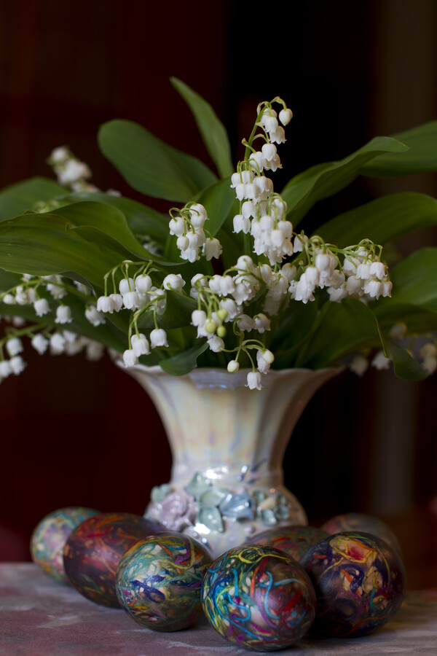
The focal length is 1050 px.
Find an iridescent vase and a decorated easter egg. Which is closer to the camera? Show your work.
Iridescent vase: pixel (227, 450), depth ≈ 47.3 cm
Decorated easter egg: pixel (258, 598), depth ≈ 39.2 cm
Comparison: 39.2 < 47.3
Closer to the camera: decorated easter egg
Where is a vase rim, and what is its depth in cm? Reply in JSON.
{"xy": [226, 375], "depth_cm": 45.5}
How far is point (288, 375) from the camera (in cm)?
46.4
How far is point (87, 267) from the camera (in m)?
0.435
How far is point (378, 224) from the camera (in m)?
0.481
